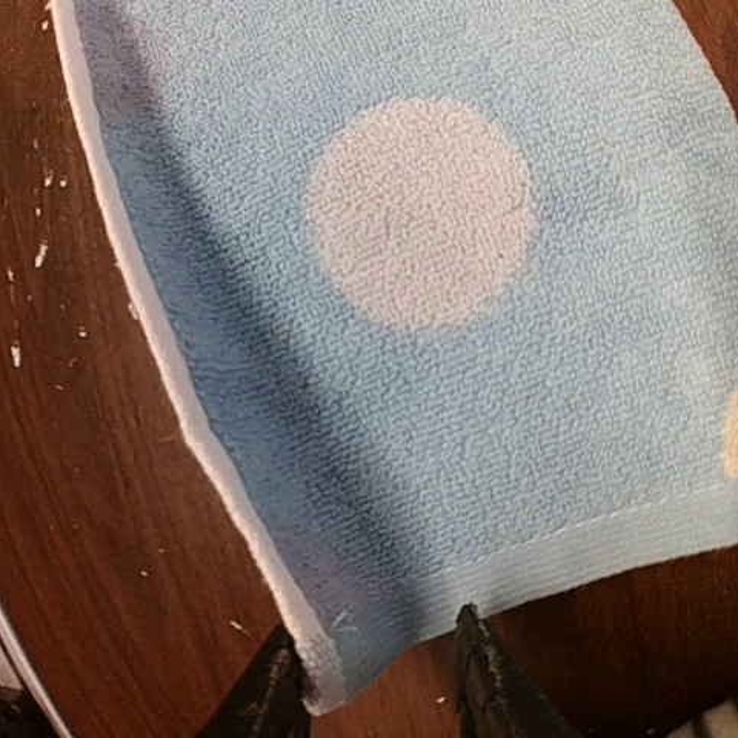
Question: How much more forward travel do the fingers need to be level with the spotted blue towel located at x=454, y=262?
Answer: 3.8 centimeters

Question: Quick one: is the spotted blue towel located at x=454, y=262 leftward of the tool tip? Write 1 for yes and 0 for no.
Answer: 0

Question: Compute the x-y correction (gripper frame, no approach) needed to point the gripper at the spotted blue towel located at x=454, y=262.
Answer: right by 1.4 centimeters, then up by 6.5 centimeters

